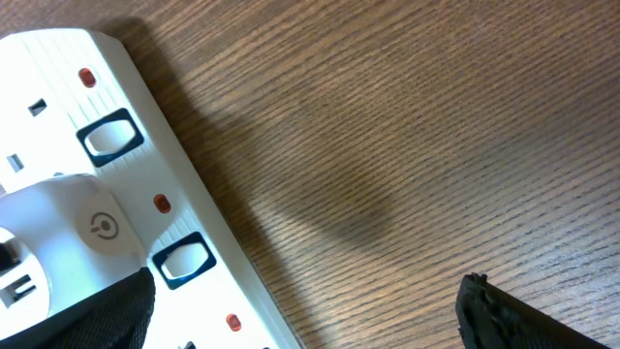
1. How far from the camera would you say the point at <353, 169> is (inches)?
5.0 in
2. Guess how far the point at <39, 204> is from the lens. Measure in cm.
9.0 cm
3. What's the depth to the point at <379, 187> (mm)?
127 mm
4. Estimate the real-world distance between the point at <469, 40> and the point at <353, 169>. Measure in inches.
2.5 in
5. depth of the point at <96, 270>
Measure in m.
0.092 m
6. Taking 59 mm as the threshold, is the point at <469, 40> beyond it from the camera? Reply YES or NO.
YES
